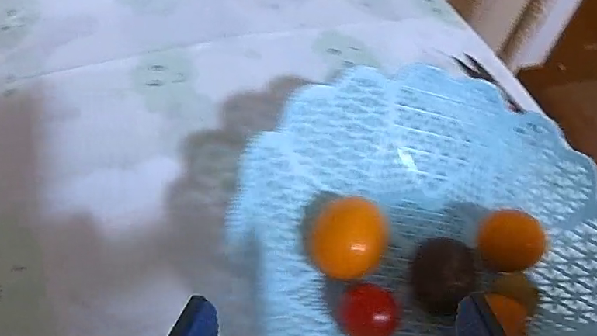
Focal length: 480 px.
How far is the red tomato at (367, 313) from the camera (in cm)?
22.0
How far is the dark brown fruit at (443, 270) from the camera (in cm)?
24.3
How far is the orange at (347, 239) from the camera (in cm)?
23.1
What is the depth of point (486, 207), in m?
0.29
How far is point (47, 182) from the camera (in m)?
0.24
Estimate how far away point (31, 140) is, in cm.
24.7
